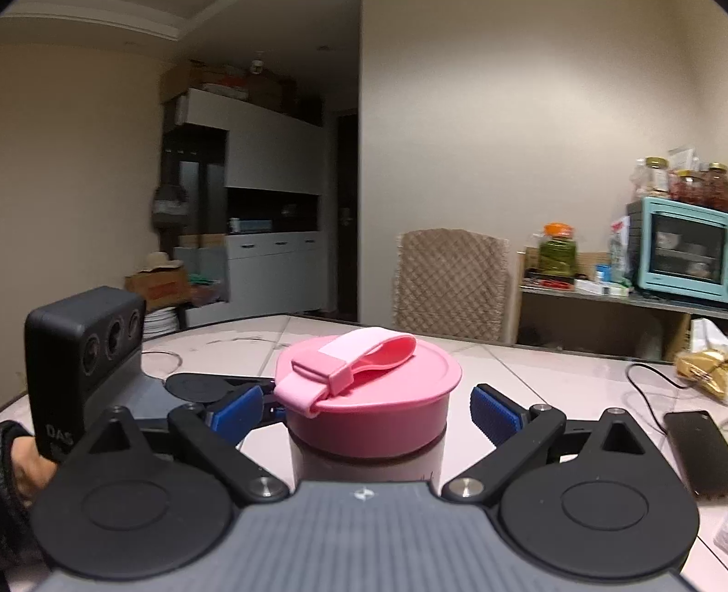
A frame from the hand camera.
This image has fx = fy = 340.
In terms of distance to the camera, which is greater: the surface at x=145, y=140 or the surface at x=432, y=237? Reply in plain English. The surface at x=145, y=140 is more distant.
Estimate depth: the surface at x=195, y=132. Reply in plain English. Close to 1.98 m.
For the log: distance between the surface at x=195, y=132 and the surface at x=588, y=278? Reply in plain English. My estimate is 2.44 m.
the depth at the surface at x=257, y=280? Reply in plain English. The depth is 2.54 m.
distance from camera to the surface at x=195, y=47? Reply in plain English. It's 1.70 m away.
